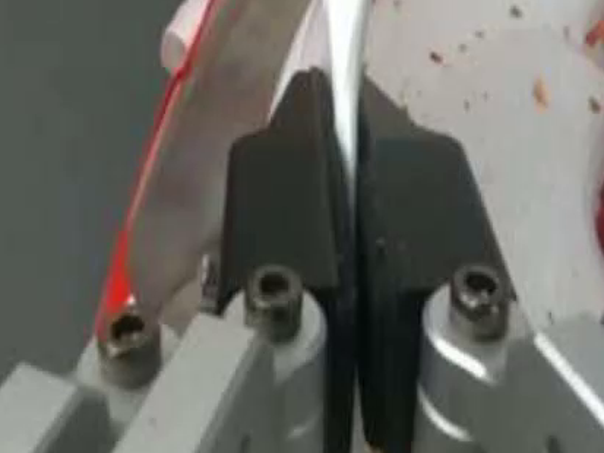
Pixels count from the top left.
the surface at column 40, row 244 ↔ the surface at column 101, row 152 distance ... 63 millimeters.
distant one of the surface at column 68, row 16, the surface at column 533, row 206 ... The surface at column 68, row 16.
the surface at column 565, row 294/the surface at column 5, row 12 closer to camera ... The surface at column 565, row 294.
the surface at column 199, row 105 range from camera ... 241 millimeters.
